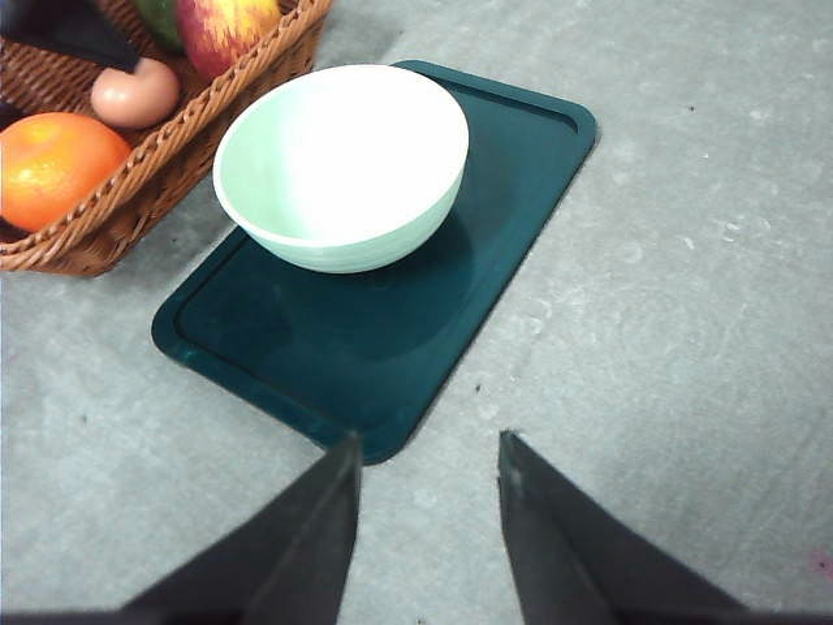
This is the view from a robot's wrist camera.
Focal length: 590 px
How wide is the bowl from the gripper's point of view, in centimetres? Digits only. 13
Which one's nearer, the green avocado or the round orange fruit? round orange fruit
How far back from the lens is the bowl, in centimetres? Digits only. 36
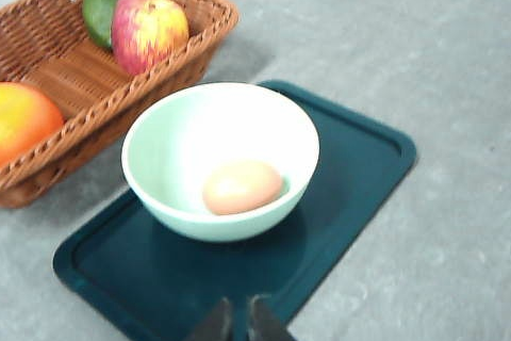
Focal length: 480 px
Which one's nearer, the brown egg or the bowl at x=205, y=126? brown egg
How far back from the lens is the basket, in centimetres? Digits only. 47
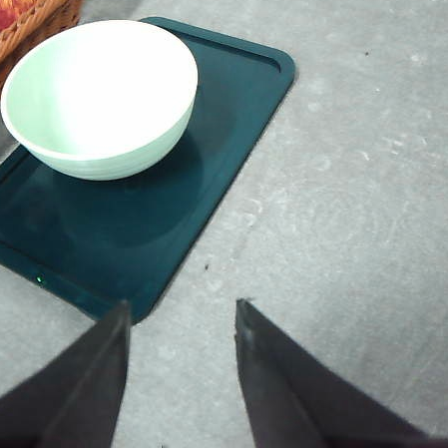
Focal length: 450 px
How far back from the lens is the bowl, in centimetres? Digits only. 36
